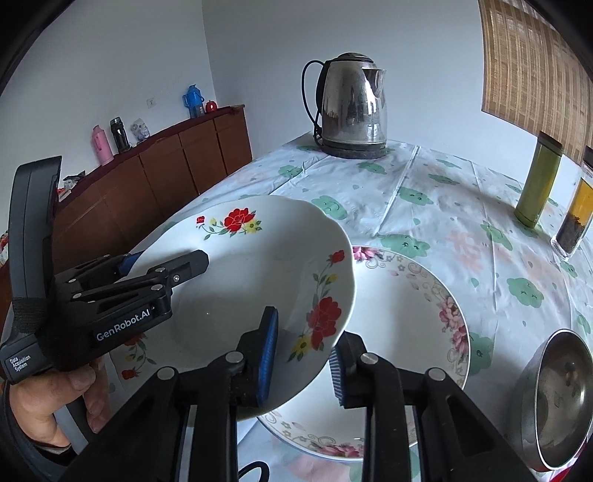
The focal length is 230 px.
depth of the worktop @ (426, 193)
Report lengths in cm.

33.8

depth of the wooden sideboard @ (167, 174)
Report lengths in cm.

156.8

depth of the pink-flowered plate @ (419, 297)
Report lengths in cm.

17.7

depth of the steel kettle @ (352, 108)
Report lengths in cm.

40.5

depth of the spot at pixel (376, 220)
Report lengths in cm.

29.3

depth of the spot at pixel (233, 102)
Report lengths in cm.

196.2

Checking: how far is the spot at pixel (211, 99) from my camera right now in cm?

198.2

